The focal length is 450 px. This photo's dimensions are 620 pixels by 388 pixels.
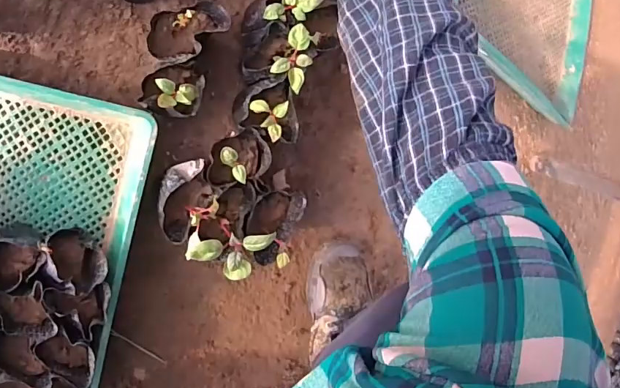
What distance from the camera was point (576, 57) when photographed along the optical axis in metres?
0.873

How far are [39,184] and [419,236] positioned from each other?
0.430m

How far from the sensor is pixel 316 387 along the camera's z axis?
24.6cm

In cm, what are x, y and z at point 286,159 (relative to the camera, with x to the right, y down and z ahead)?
(-3.1, -4.5, 60.0)

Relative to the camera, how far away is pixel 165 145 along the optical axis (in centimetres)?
53.3

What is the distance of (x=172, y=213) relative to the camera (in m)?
0.508

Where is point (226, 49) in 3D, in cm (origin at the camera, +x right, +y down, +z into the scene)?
(-9.9, -17.8, 52.9)

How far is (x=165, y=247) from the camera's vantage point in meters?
0.562

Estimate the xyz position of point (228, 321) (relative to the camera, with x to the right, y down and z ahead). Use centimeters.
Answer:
(-10.9, 18.1, 61.6)

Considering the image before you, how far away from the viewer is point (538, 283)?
190mm

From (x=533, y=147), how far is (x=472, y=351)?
0.890m

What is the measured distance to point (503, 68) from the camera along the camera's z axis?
0.722 m

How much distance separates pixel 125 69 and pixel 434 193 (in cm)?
39.4

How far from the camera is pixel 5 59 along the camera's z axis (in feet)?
1.365

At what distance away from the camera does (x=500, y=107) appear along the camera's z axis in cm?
84.8
